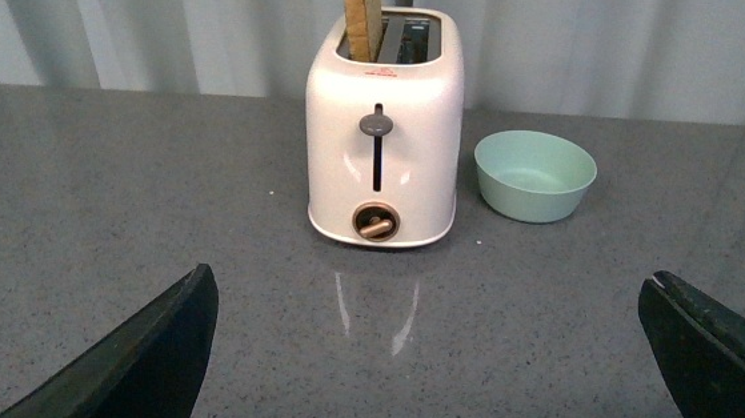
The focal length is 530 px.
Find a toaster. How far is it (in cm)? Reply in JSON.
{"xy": [384, 120], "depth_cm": 38.0}
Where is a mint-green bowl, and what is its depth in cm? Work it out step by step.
Pixel: (535, 175)
Edges: (479, 177), (595, 177)
Apparent span = 595 - 479 = 116 px
Actual span ~ 11.6 cm
Distance from the camera = focal length * actual span / apparent span = 530 * 11.6 / 116 = 53.0 cm
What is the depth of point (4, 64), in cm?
76.2
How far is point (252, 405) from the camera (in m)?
0.346
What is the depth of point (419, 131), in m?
0.400
